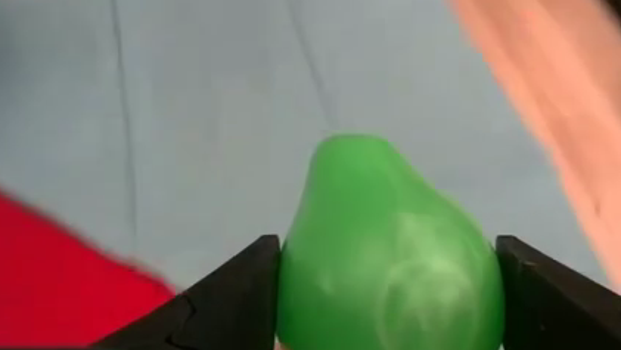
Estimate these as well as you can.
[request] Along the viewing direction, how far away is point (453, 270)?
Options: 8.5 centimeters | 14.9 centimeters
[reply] 8.5 centimeters
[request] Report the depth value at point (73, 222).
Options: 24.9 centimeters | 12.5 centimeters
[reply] 24.9 centimeters
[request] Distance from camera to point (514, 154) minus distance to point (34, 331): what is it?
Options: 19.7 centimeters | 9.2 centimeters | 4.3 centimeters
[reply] 4.3 centimeters
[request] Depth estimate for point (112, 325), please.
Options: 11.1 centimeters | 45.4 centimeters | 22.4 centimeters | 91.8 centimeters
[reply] 22.4 centimeters
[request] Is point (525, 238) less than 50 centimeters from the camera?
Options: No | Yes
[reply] Yes
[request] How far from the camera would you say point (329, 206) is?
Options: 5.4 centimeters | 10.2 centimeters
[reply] 10.2 centimeters
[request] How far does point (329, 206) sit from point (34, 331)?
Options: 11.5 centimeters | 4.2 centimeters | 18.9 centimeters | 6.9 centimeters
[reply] 18.9 centimeters
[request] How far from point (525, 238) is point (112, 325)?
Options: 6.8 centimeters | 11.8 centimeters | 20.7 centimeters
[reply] 20.7 centimeters
